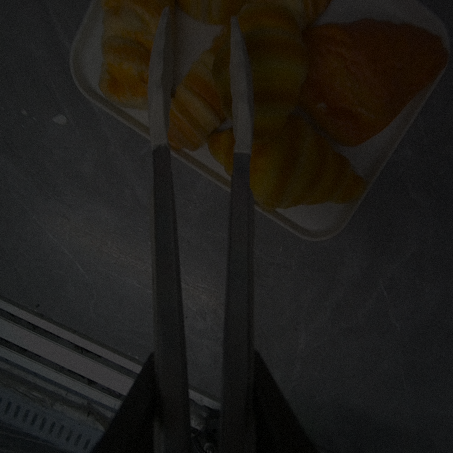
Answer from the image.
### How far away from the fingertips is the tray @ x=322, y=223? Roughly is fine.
About 217 mm.

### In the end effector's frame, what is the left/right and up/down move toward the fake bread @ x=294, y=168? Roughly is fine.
Just 77 mm to the right and 28 mm up.

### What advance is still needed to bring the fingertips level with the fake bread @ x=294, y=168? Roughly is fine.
Approx. 142 mm.

